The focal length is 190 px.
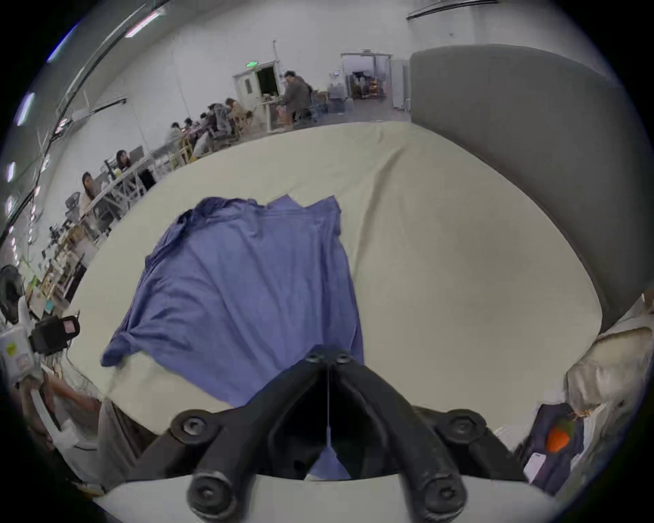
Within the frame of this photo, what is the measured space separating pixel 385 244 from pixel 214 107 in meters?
4.948

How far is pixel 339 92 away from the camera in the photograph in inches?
173.37

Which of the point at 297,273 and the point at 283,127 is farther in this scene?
the point at 283,127

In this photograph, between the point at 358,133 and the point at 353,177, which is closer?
the point at 353,177

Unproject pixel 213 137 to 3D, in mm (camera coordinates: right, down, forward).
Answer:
(-2609, -2849, 3351)

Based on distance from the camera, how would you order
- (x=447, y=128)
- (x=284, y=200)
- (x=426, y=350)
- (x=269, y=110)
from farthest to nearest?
(x=269, y=110), (x=447, y=128), (x=284, y=200), (x=426, y=350)

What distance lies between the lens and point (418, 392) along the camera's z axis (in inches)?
6.46

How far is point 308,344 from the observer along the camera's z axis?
0.711ft

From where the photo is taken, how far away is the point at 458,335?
0.194 metres

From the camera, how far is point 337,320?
235 mm

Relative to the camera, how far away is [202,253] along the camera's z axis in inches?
13.90

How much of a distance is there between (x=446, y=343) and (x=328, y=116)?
5851 millimetres

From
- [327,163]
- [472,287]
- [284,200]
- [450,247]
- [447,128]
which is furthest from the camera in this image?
[447,128]

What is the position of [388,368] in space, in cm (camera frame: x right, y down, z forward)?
(6.8, 12.0, 18.8)

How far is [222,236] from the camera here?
0.378 metres

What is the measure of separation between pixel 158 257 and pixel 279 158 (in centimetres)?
57.4

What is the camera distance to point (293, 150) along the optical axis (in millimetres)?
734

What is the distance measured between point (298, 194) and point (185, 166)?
52.85 inches

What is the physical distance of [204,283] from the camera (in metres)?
0.299

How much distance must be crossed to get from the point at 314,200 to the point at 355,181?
0.414ft

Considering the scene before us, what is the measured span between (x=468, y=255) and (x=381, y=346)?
0.213 m

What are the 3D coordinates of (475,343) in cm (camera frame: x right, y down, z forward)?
(18.6, 10.2, 18.1)

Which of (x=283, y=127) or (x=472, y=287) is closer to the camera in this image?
(x=472, y=287)
